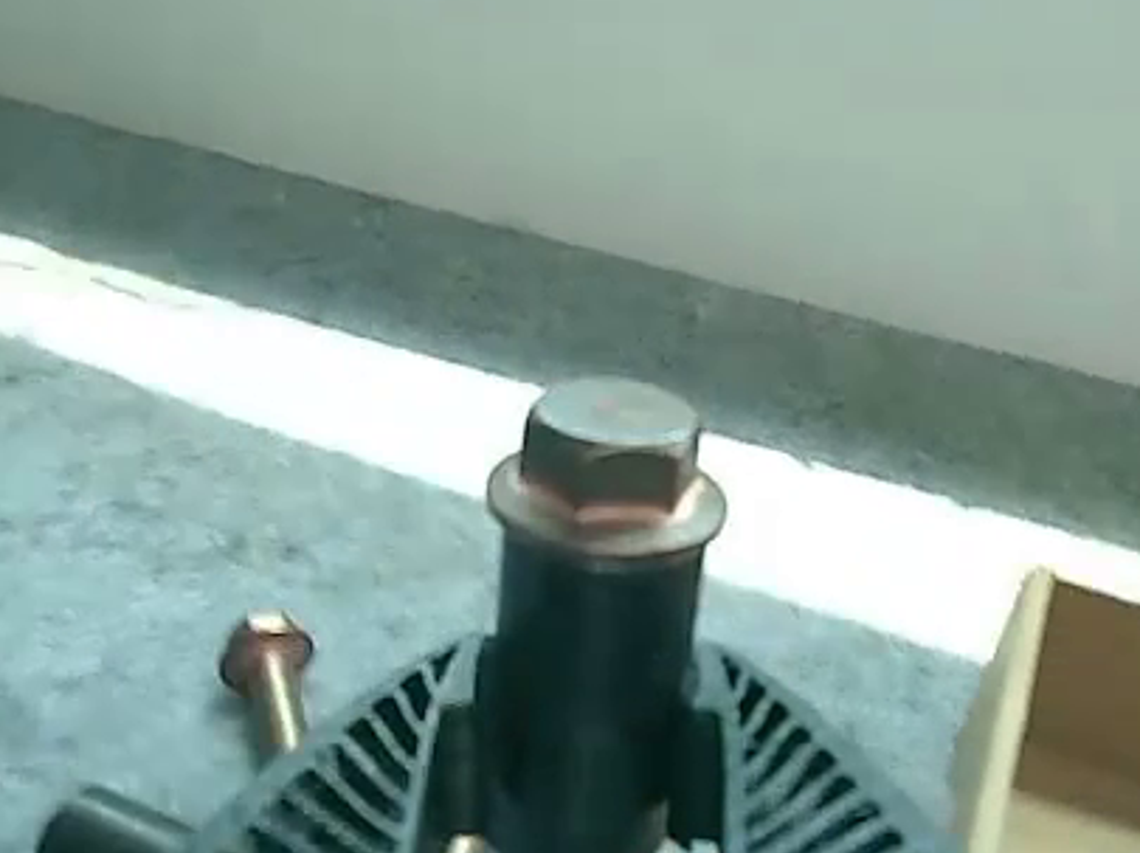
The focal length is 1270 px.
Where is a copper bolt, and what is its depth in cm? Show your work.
Location: (266, 654)
Edge pixels: (257, 746), (271, 612)
Size in pixels = sqrt((271 - 257)^2 + (746 - 612)^2) = 135 px
Actual size: about 2.9 cm
Depth = focal length * actual size / size in pixels = 1270 * 2.9 / 135 = 27.3 cm
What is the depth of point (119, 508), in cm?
33.0
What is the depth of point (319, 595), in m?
0.31
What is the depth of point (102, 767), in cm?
26.1
